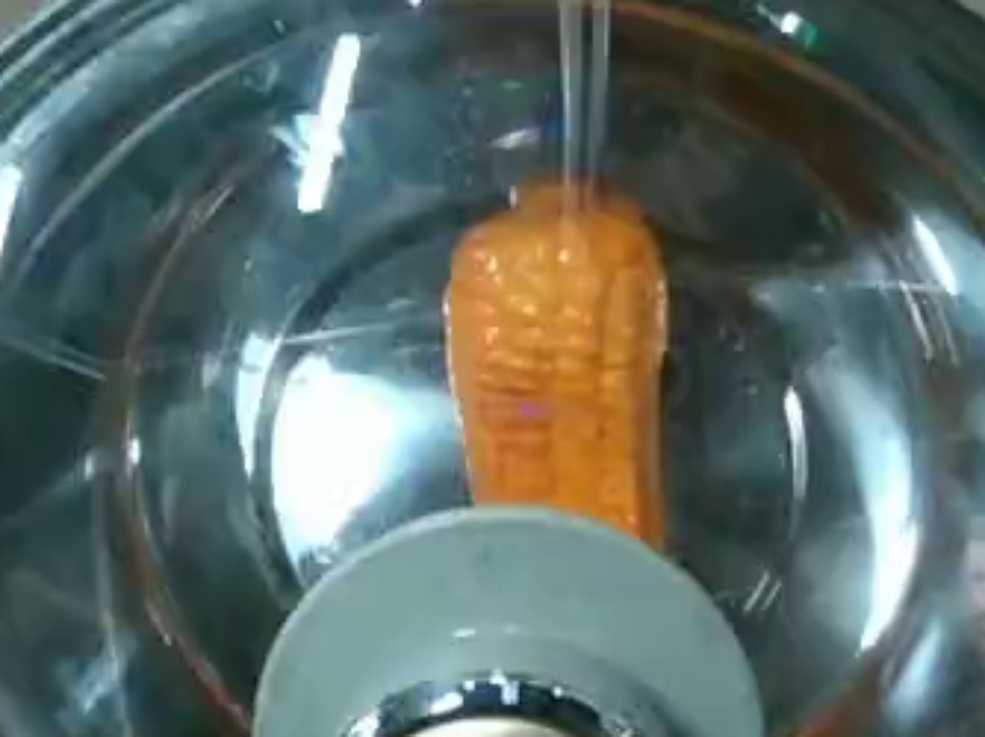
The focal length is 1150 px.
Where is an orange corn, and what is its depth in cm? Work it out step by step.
Location: (558, 281)
Endpoints: (449, 364), (659, 364)
Apparent size = 659 − 449 = 210 px
Actual size ≈ 4.2 cm
Distance from the camera = focal length × actual size / apparent size = 1150 × 4.2 / 210 = 23.0 cm
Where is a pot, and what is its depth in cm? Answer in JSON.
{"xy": [119, 384], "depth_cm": 25.4}
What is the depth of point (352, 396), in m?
0.292
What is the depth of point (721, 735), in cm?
15.8
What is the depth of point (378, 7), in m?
0.201
